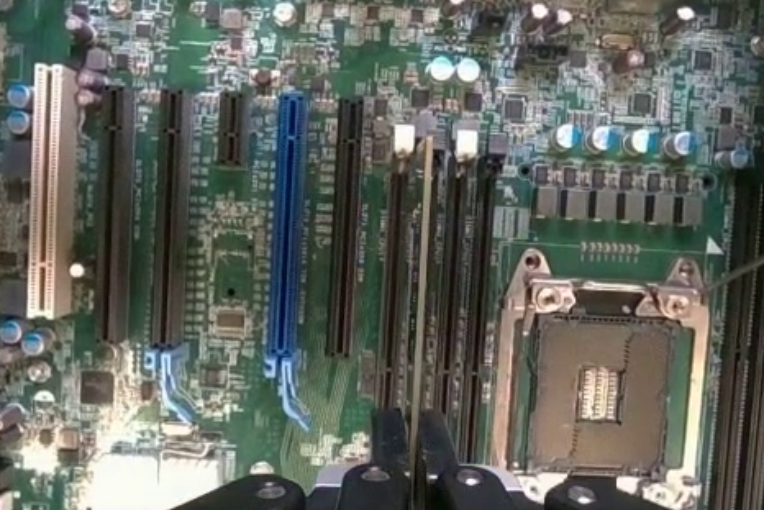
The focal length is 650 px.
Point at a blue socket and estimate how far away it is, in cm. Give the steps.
Pixel: (286, 245)
Edges: (286, 94), (286, 415)
Apparent span = 415 - 94 = 321 px
True span ≈ 10.8 cm
Distance = focal length * true span / apparent span = 650 * 10.8 / 321 = 21.9 cm
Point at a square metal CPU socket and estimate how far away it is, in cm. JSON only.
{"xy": [600, 374], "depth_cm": 23.2}
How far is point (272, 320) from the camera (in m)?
0.220
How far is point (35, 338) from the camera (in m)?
0.221
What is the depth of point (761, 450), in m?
0.234
